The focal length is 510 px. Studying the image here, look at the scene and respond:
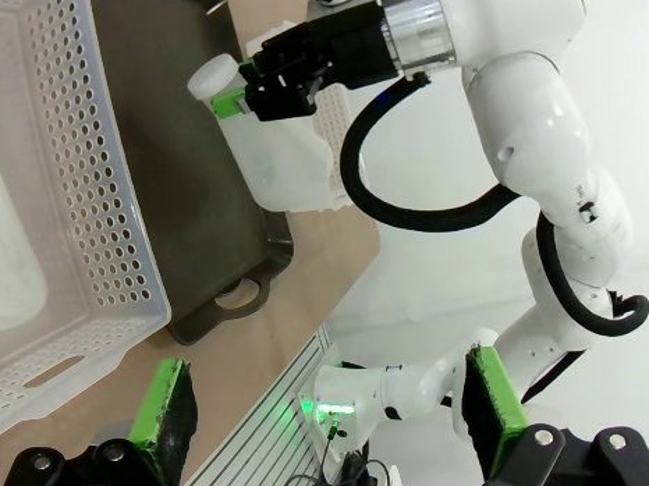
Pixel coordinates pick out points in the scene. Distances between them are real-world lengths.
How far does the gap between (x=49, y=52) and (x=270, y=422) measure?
2.494 ft

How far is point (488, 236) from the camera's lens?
2.004m

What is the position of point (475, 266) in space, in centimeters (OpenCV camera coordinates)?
(64.1, 10.4, 207.9)

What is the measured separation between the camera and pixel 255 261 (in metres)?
0.628

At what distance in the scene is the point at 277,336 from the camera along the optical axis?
0.661m

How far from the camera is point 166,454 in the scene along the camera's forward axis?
0.106 meters

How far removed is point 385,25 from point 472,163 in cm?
153.2

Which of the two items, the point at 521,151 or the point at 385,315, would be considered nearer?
the point at 521,151

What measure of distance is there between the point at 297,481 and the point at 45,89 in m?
0.878

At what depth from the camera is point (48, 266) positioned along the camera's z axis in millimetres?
342

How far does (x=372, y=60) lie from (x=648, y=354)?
192.0 centimetres

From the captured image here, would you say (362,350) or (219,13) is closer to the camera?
(219,13)

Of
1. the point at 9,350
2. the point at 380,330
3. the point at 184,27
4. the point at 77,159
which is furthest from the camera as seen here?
the point at 380,330

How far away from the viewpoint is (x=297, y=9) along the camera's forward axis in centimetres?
92.5

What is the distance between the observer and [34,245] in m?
0.333

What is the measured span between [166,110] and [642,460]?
51.2 cm

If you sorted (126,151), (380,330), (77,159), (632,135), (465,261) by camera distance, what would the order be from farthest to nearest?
(380,330) → (465,261) → (632,135) → (126,151) → (77,159)

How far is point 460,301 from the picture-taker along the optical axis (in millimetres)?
2164

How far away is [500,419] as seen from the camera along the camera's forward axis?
0.362ft

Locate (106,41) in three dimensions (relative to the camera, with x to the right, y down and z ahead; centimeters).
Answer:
(-20.9, -19.2, 42.6)

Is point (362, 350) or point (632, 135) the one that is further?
point (362, 350)

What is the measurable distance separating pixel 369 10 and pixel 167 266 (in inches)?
11.75

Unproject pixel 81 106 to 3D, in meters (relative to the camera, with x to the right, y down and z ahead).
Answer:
(-0.179, -0.099, 0.333)
